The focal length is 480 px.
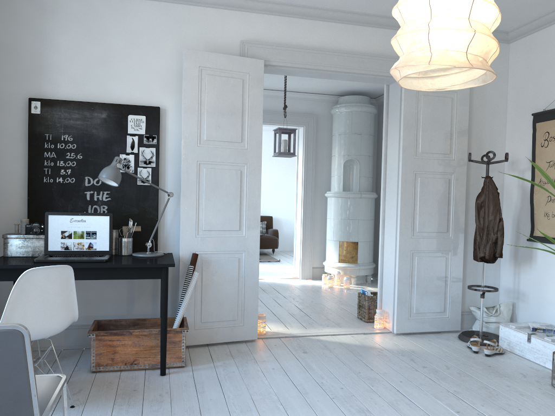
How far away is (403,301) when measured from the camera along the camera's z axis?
14.2 ft

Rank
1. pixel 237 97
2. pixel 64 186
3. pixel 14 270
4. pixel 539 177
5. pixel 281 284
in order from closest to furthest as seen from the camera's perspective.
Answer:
1. pixel 14 270
2. pixel 64 186
3. pixel 237 97
4. pixel 539 177
5. pixel 281 284

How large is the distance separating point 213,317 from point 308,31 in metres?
2.54

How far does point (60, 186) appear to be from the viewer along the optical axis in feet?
12.0

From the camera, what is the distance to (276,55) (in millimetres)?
4025

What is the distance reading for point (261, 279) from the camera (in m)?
7.22

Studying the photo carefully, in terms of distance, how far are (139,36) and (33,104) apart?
96 centimetres

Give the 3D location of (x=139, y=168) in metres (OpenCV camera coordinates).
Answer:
(-1.09, -0.38, 3.77)

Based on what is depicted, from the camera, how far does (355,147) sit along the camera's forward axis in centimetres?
690

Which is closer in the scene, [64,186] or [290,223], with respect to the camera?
[64,186]

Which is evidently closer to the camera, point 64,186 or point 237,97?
point 64,186

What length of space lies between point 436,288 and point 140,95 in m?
3.09

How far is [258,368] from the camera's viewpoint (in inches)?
134

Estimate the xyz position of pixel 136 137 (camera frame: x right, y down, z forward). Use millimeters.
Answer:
(-1101, -623, 3762)

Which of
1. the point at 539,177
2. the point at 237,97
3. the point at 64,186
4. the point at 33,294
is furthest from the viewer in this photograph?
the point at 539,177

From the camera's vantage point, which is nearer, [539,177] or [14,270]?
[14,270]

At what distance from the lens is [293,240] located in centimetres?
1146

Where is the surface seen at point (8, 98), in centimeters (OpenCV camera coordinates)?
(-201, -88, 359)

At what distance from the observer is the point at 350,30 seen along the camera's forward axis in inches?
166

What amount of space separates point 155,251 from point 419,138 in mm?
2502

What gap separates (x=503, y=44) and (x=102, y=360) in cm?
445

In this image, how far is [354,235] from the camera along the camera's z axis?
688 cm

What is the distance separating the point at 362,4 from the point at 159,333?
9.95 ft
